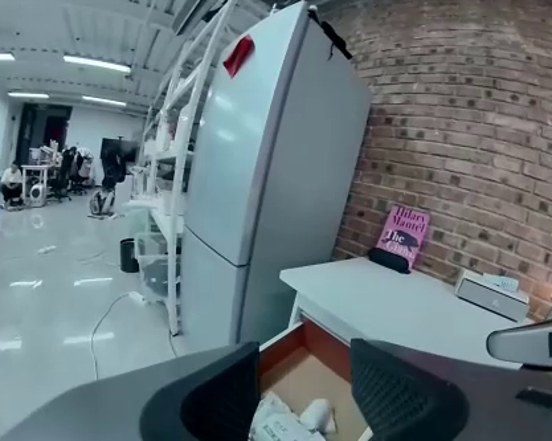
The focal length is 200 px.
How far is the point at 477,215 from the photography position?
534mm

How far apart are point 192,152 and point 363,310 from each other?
2.973 feet

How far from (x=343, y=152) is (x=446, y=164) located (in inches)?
16.91

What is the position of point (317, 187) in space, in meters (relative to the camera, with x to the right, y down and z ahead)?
(0.148, -0.123, 0.729)

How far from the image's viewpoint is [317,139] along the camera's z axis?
661 mm

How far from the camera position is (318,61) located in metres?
0.567

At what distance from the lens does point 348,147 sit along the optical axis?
0.800 m

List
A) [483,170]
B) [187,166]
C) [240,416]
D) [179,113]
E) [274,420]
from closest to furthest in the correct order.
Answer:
[240,416] < [274,420] < [483,170] < [187,166] < [179,113]

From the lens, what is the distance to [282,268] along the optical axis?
2.344 ft

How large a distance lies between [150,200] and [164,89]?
5.351 ft

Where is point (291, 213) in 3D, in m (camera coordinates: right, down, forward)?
(0.053, -0.023, 0.676)

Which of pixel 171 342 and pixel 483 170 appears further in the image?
pixel 171 342

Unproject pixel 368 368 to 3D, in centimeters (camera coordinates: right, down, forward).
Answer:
(3.9, 6.5, 6.8)

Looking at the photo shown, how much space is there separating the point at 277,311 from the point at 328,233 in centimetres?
40.4

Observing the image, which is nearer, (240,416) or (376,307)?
(240,416)

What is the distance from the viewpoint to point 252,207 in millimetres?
558

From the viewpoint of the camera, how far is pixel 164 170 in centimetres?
157.5

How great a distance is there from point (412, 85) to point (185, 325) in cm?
163.7

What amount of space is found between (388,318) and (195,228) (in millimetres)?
743

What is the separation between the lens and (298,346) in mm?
496

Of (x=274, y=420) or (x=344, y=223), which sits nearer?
(x=274, y=420)

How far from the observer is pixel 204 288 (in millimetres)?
743

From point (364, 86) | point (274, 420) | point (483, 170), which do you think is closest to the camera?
point (274, 420)
